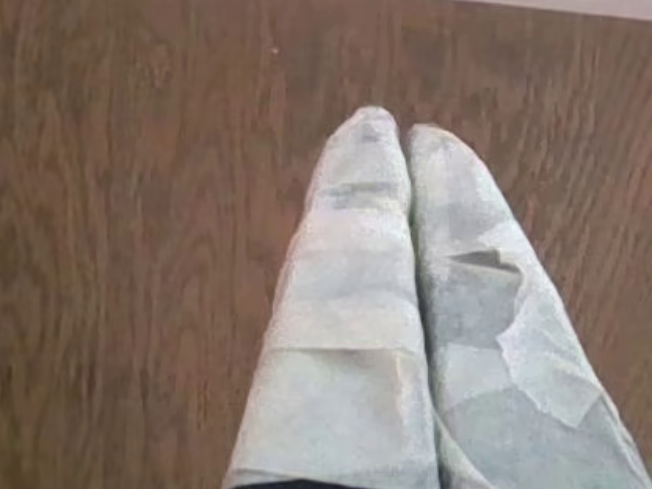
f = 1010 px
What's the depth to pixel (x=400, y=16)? 0.678 metres
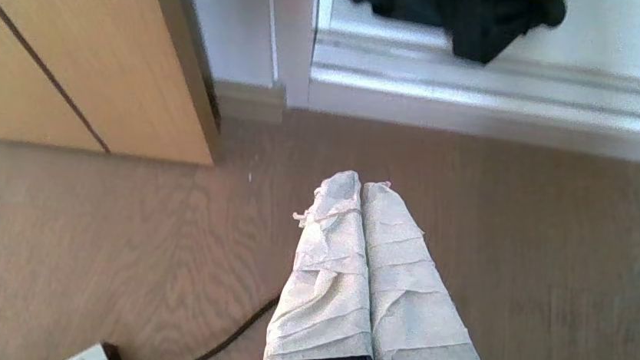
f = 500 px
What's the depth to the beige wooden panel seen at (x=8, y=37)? 0.496 metres
